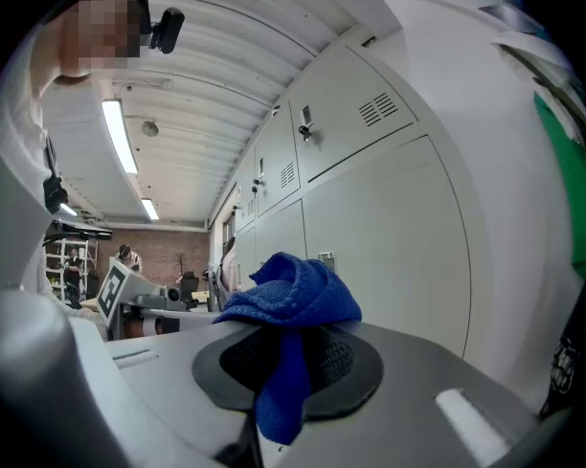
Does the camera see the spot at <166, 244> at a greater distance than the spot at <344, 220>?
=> yes
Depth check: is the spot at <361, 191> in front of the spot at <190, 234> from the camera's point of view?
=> yes
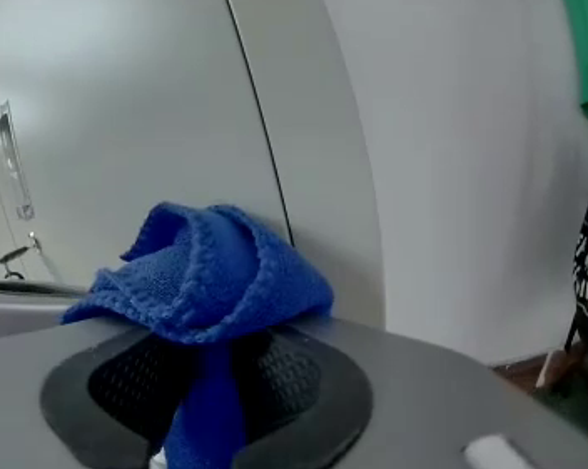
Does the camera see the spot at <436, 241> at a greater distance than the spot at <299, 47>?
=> yes
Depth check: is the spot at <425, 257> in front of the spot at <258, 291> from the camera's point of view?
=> no
